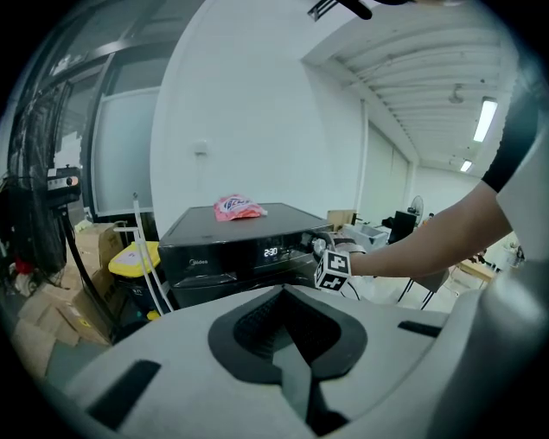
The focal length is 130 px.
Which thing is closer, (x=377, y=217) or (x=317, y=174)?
(x=317, y=174)

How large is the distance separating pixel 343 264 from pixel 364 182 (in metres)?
2.24

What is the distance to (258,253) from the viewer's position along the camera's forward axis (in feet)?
1.20

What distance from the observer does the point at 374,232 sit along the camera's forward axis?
4.939ft

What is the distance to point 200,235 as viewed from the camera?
0.34 m

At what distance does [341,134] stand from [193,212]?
5.574 feet

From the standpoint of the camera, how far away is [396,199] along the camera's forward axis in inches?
110.24

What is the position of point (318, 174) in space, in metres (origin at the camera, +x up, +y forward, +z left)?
(0.487, 1.311, -0.469)

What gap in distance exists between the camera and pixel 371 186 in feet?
6.63

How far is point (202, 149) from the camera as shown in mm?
825

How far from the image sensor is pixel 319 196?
1.40 meters

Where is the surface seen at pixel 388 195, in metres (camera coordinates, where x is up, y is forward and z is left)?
(0.574, 2.484, -2.711)

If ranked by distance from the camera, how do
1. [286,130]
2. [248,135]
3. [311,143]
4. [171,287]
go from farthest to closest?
1. [311,143]
2. [286,130]
3. [248,135]
4. [171,287]

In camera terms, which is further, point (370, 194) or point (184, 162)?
point (370, 194)

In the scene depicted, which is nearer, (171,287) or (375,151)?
(171,287)

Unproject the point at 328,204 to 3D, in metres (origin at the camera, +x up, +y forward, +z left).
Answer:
(0.183, 1.490, -0.642)

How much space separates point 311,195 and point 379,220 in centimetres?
236.1

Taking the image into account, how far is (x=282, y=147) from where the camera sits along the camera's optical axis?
3.505 feet

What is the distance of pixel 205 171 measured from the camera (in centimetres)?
88.2

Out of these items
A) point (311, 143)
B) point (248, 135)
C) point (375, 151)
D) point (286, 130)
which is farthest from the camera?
point (375, 151)

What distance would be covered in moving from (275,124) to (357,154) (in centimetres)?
125.2

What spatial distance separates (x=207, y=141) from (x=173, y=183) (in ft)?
1.30

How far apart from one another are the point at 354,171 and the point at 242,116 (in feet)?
4.96
